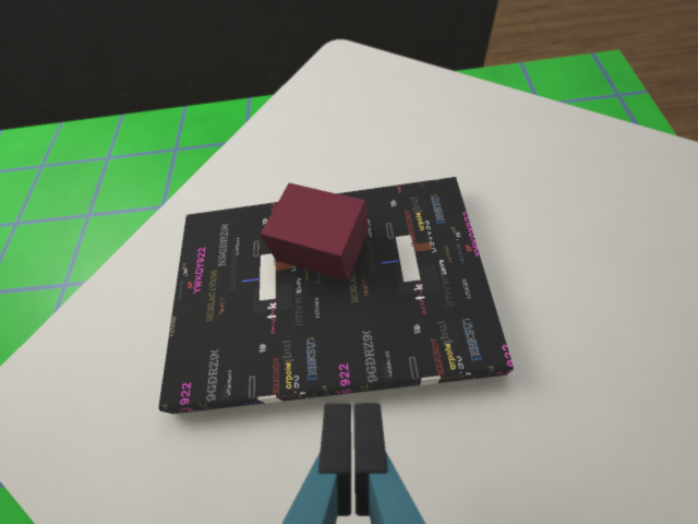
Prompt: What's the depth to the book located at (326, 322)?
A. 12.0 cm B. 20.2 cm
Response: B.

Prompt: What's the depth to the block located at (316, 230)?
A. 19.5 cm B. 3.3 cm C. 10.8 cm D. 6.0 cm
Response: A.

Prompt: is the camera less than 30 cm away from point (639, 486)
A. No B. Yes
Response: B.

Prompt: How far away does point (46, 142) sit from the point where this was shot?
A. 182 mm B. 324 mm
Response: B.

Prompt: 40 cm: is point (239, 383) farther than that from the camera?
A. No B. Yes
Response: A.

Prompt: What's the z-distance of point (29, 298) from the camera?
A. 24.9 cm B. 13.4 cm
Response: A.

